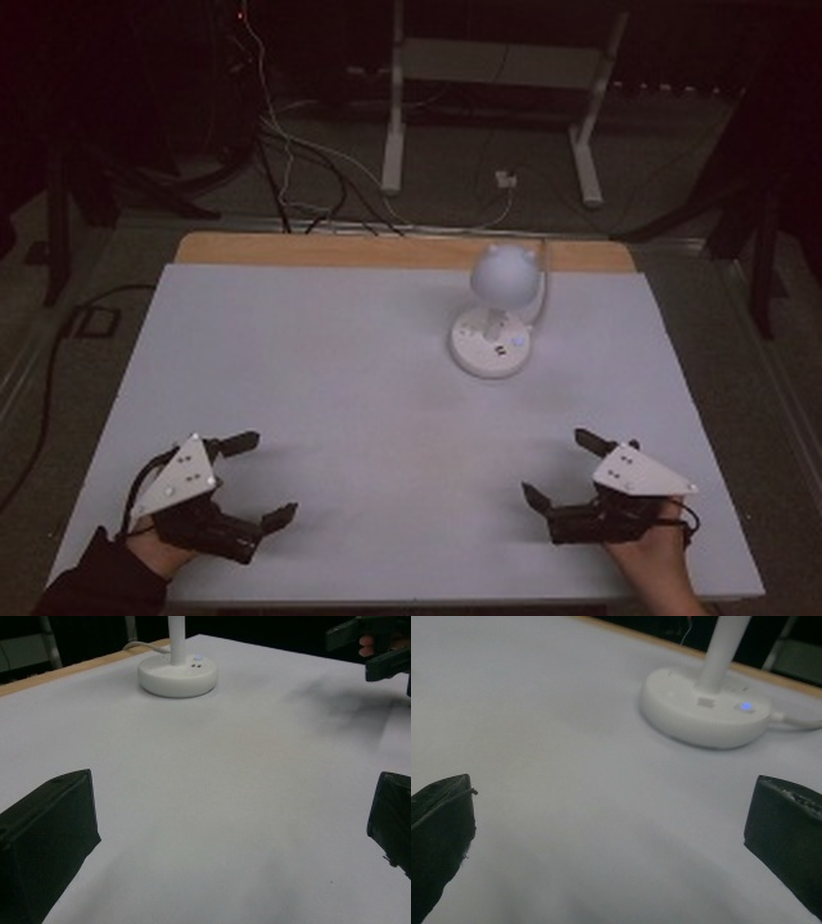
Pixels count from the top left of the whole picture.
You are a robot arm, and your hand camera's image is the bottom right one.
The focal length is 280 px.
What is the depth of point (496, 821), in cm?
17.4
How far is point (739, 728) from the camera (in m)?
0.23
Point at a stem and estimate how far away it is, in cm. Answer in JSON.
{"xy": [718, 655], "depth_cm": 23.5}
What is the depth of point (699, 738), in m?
0.23
